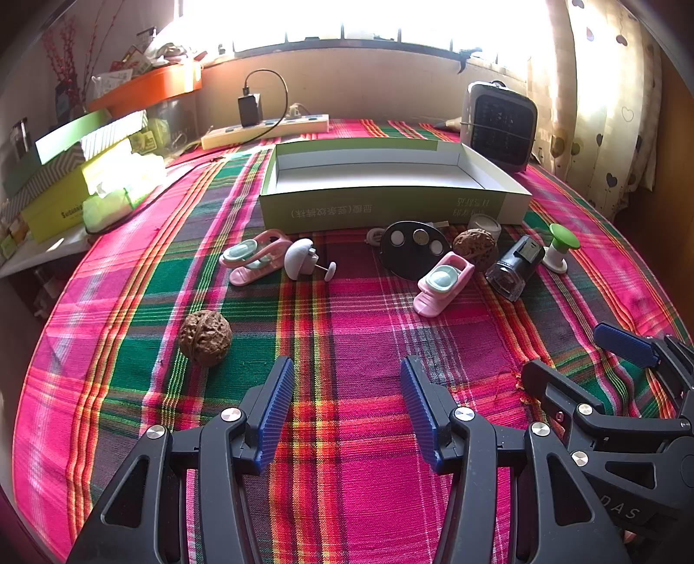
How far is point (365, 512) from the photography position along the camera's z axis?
0.08 metres

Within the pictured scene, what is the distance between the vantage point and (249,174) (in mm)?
291

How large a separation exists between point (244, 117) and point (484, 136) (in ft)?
1.39

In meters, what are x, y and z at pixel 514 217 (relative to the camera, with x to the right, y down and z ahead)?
(0.159, -0.074, 0.210)

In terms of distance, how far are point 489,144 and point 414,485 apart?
0.41 meters

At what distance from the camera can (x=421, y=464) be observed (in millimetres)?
94

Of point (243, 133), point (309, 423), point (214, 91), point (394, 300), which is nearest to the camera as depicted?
point (309, 423)

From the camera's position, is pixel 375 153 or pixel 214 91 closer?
pixel 375 153

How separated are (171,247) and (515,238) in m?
0.31

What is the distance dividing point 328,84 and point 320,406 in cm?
68.9

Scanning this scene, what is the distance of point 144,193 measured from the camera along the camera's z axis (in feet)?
0.86

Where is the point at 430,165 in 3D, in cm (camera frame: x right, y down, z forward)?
(10.7, -16.6, 30.3)

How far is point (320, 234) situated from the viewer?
0.20 m

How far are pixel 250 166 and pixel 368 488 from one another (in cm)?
36.4

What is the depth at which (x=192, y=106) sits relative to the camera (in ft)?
1.52

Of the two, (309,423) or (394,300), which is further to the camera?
(394,300)

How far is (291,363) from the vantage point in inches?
4.56

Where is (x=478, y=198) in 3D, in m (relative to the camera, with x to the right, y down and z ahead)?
(0.108, -0.080, 0.192)

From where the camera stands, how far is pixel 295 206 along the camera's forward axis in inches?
7.13

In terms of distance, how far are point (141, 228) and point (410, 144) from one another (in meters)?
0.33

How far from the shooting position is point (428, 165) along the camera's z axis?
1.002 feet

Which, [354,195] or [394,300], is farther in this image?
[354,195]

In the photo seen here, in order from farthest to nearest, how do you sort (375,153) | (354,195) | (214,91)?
(214,91) > (375,153) > (354,195)
